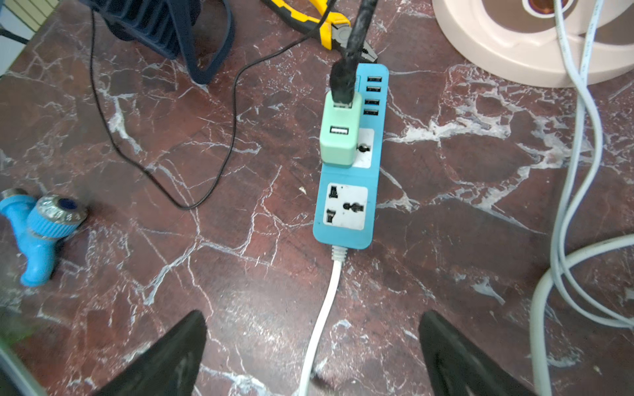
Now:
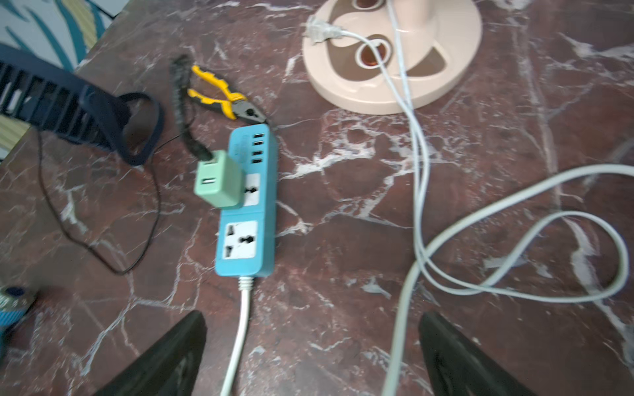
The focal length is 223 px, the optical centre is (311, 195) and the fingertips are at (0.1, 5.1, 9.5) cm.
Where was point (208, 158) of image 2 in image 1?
[346, 101]
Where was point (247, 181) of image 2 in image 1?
[358, 136]
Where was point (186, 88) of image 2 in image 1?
out of view
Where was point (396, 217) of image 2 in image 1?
[526, 217]
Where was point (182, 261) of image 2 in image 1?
[258, 211]
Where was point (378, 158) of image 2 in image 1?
[514, 140]
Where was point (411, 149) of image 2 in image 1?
[563, 139]
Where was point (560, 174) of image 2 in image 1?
out of view
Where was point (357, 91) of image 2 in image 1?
[511, 46]
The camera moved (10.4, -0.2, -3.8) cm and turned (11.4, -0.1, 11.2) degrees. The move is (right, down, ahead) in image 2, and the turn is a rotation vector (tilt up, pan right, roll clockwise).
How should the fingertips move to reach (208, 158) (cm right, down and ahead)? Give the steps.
Match in image 1: (346, 101)
Lens distortion: small
Corrected for the turn = (346, 101) rotated by (-11.4, 0.1, -11.2) degrees = (331, 145)
Disparity in x = 331 - 208 = 123 px
Pixels from centre = 331 - 311 = 20 px
Depth = (focal length * move right - pixels from centre * move ahead) / disparity = (223 * 10.4 - 20 * (-3.8)) / 123 = (2319.2 - (-76)) / 123 = 2395.2 / 123 = 19.5 cm
Right of the camera: about -9.0 cm
Down from the camera: about -3.0 cm
From the fingertips = (right, down, depth) - fingertips = (-9.0, -3.0, 19.5) - (0.1, 5.1, 9.5) = (-9.1, -8.1, 10.0) cm
Would closing now pinch that exact spot? no
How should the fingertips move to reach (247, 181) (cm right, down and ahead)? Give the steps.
Match in image 1: (358, 136)
Lens distortion: small
Corrected for the turn = (358, 136) rotated by (-11.4, 0.1, -11.2) degrees = (349, 174)
Disparity in x = 349 - 247 = 102 px
Pixels from centre = 349 - 311 = 38 px
Depth = (focal length * move right - pixels from centre * move ahead) / disparity = (223 * 10.4 - 38 * (-3.8)) / 102 = (2319.2 - (-144.4)) / 102 = 2463.6 / 102 = 24.2 cm
Right of the camera = (x - centre x) * depth / focal length = (247 - 311) * 24.2 / 223 = -6.9 cm
Down from the camera = (y - centre y) * depth / focal length = (181 - 195) * 24.2 / 223 = -1.5 cm
From the fingertips = (right, down, depth) - fingertips = (-6.9, -1.5, 24.2) - (0.1, 5.1, 9.5) = (-7.0, -6.6, 14.7) cm
Would closing now pinch that exact spot? no
